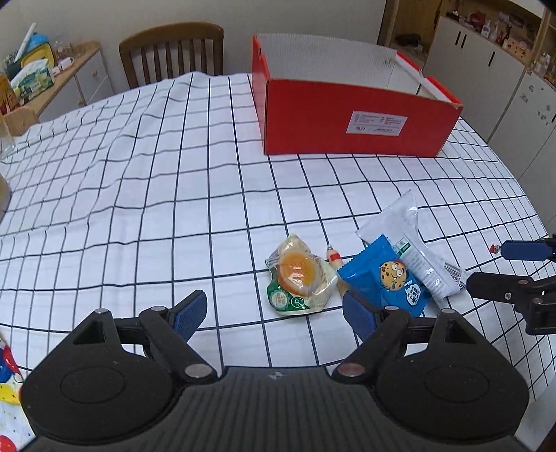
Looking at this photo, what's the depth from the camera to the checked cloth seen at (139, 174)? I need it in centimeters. I'd say 29 centimeters.
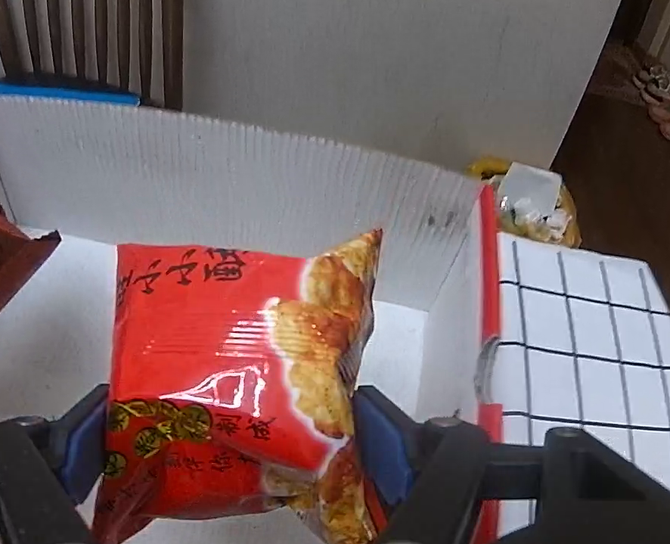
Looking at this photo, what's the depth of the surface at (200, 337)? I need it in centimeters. I'd say 12 centimeters.
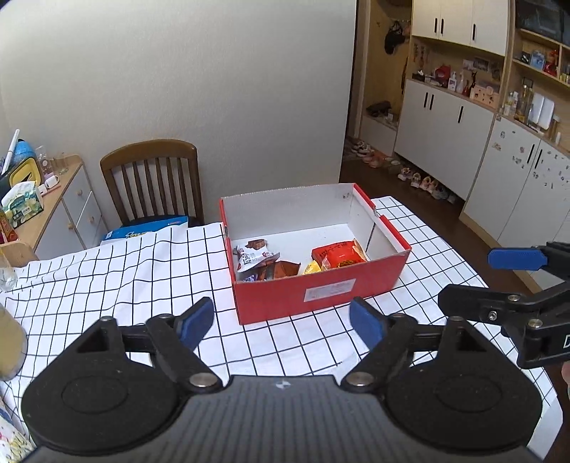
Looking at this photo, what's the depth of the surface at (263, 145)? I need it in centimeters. I'd say 120 centimeters.
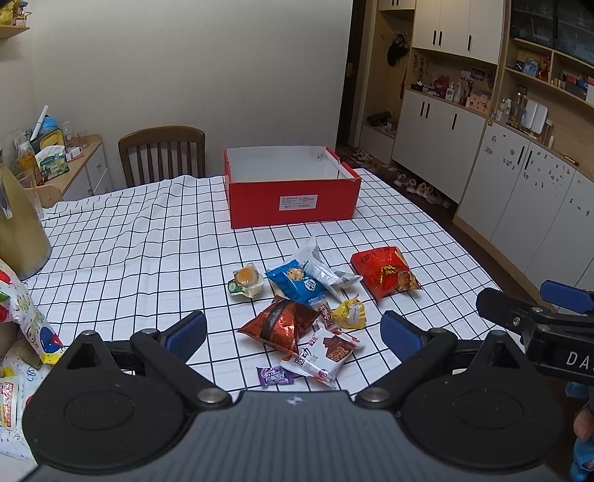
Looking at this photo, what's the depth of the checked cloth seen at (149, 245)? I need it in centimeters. I'd say 51 centimeters.
